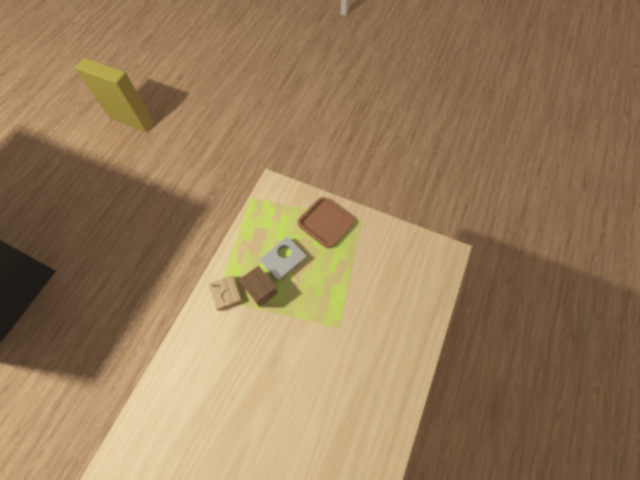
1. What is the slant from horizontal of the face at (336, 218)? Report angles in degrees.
1°
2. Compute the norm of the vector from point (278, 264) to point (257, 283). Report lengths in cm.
8.0 centimetres
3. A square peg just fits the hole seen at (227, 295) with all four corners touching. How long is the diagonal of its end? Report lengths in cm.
3.1 centimetres
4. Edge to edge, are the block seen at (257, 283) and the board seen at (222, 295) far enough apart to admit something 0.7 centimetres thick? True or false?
true
